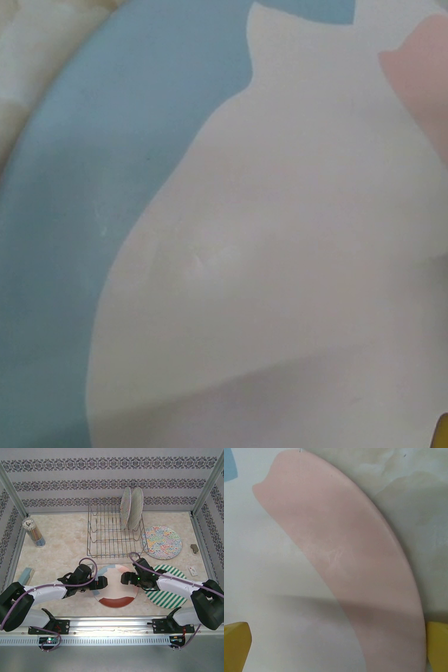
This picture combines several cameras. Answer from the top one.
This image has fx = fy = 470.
How far in the gripper's pointing direction does the plate located at (x=299, y=332) lie beyond the fingertips in m?
0.049
Must the end effector translate rightward to align with the plate located at (x=299, y=332)?
yes
